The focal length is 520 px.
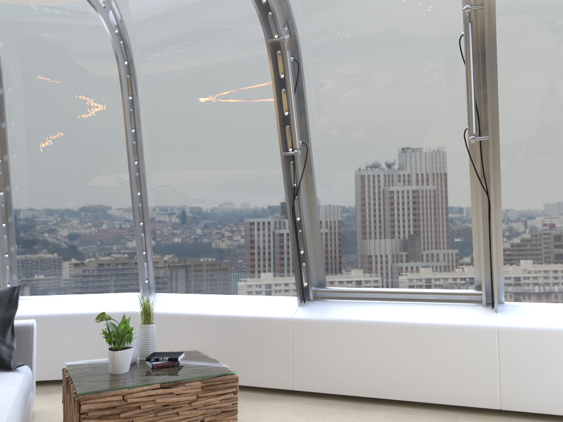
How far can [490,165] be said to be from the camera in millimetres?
3651

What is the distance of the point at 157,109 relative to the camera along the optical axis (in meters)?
4.82

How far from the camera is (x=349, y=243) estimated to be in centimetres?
449

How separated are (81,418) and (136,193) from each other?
7.89 ft

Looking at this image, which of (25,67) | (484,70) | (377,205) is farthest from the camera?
(25,67)

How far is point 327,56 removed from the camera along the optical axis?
4169 mm

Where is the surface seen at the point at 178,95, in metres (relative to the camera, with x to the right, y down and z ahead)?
(-0.92, -1.04, 4.71)

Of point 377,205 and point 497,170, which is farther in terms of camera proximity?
point 377,205

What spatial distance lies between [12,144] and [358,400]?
3.76 meters

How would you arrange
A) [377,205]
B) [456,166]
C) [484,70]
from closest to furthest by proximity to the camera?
[484,70]
[456,166]
[377,205]

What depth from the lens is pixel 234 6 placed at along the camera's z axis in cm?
413

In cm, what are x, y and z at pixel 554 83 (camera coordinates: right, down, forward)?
(192, -89, 368)

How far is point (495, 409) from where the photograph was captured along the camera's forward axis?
3822 mm

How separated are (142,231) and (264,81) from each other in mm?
1882

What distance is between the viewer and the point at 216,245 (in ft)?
16.2

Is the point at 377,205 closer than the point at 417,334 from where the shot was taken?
No

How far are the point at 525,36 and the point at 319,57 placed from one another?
150 cm

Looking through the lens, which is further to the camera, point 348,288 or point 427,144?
point 348,288

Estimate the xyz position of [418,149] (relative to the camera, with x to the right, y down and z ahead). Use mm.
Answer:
(1072, -484, 4105)

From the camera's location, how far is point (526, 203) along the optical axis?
12.9ft

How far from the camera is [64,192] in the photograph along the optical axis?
196 inches

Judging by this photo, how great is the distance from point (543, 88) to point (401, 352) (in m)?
2.16

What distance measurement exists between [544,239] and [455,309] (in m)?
0.85
